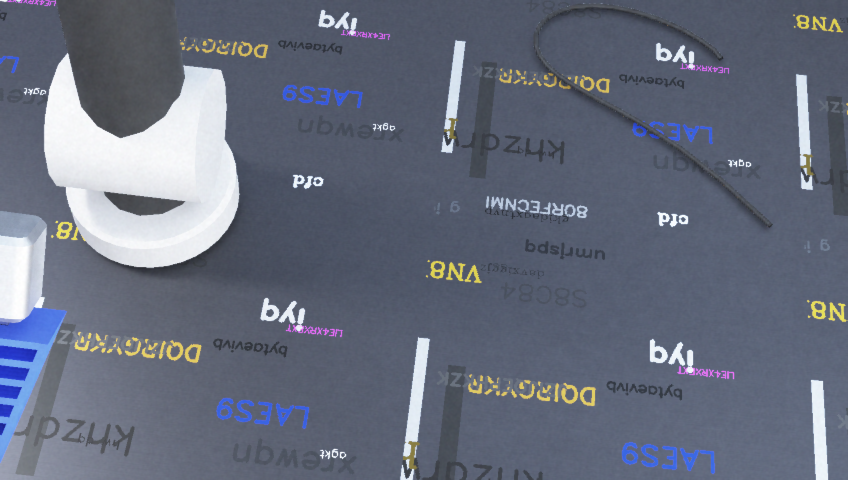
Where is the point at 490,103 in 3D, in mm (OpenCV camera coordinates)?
(57, -116, 1169)

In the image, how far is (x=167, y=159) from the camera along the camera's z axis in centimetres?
98.0

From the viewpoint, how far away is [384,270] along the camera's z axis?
107.7cm

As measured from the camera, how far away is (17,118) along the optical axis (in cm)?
114.8

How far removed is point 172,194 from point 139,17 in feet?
0.52

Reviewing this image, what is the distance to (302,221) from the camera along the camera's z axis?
1.10m

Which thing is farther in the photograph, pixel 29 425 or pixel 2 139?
pixel 2 139

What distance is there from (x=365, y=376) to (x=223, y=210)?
0.566 feet

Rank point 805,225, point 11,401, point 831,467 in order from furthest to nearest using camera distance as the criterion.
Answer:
1. point 805,225
2. point 831,467
3. point 11,401

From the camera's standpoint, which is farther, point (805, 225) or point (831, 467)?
point (805, 225)

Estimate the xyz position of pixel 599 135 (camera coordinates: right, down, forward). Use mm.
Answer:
(148, -88, 1153)

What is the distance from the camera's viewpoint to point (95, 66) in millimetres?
925

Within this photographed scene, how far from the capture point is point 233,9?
47.97 inches

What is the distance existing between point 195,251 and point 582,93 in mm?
358

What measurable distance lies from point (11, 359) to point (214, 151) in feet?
1.60

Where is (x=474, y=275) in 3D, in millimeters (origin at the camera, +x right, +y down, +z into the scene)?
(40, 28, 1077)

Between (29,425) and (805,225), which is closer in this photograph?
(29,425)

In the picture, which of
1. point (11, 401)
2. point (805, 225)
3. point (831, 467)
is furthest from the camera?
point (805, 225)

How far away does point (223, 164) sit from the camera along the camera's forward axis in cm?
108.5

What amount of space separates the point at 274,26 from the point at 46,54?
19.8cm

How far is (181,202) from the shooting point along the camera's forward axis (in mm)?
1061

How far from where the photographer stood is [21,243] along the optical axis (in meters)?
0.56

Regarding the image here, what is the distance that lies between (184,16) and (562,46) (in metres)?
0.34
